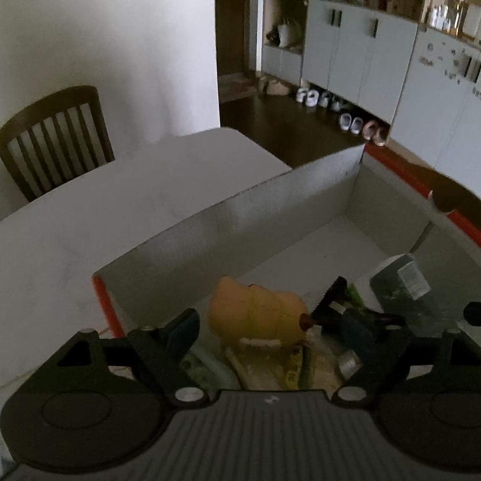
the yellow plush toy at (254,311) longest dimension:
2.6 inches
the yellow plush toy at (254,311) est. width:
1.5 inches
